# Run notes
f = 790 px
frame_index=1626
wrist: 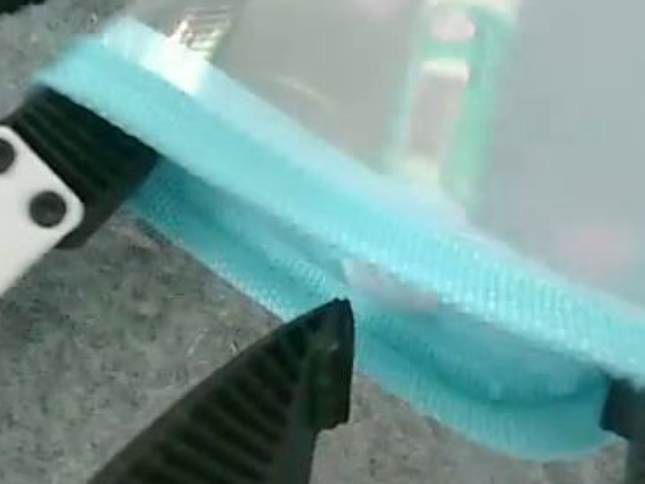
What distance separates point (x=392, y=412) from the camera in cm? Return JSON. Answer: {"result_cm": 27.7}
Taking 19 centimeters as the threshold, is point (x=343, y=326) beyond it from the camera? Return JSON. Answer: {"result": false}
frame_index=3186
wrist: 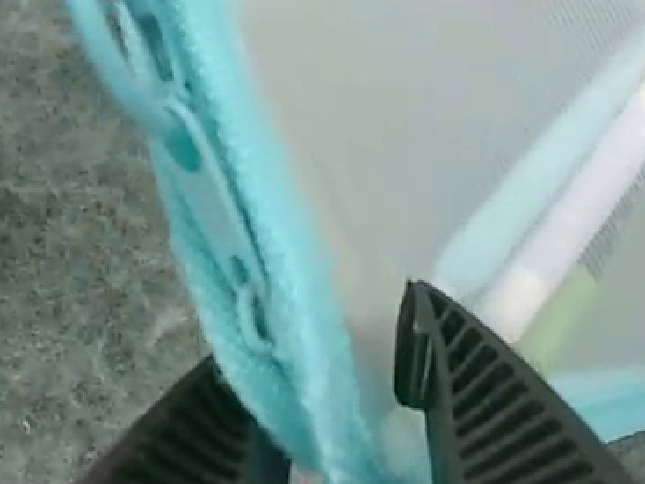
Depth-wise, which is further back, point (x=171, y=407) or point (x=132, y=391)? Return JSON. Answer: {"result": "point (x=132, y=391)"}
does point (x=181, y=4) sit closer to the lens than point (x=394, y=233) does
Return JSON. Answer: {"result": true}
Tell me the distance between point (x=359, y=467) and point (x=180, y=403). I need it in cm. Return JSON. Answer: {"result_cm": 2.6}
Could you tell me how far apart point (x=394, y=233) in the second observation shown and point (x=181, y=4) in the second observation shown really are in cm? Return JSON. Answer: {"result_cm": 10.9}
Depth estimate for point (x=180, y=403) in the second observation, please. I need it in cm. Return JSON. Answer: {"result_cm": 10.6}
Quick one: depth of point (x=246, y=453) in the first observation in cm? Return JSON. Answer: {"result_cm": 10.1}
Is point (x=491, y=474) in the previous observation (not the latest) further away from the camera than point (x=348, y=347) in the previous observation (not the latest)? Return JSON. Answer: {"result": true}
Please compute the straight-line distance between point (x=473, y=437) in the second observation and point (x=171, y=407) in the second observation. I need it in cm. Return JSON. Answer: {"result_cm": 3.8}
